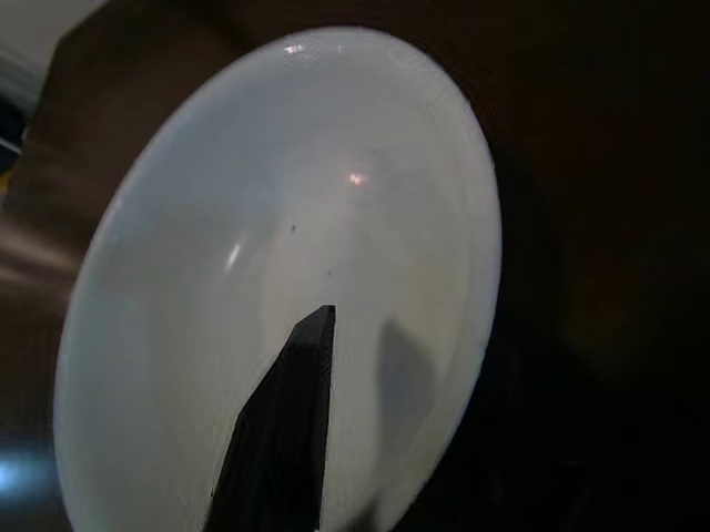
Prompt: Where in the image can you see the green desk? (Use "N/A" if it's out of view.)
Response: N/A

